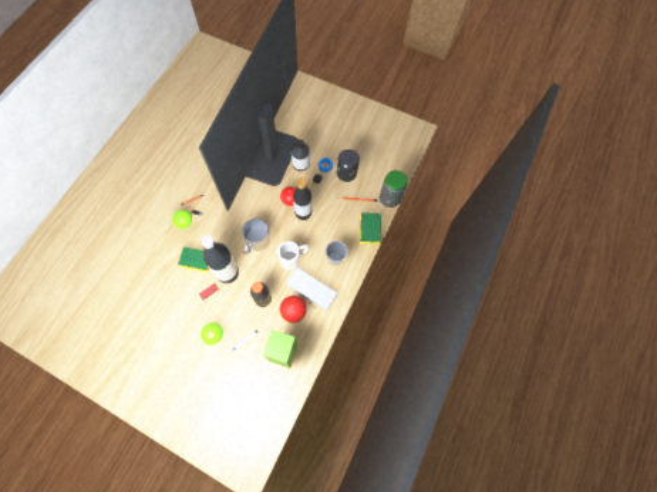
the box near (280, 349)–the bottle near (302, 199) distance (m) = 0.46
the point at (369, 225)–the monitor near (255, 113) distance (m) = 0.52
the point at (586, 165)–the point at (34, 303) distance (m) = 2.58
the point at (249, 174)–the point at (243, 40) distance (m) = 1.48
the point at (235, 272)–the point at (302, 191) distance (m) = 0.33
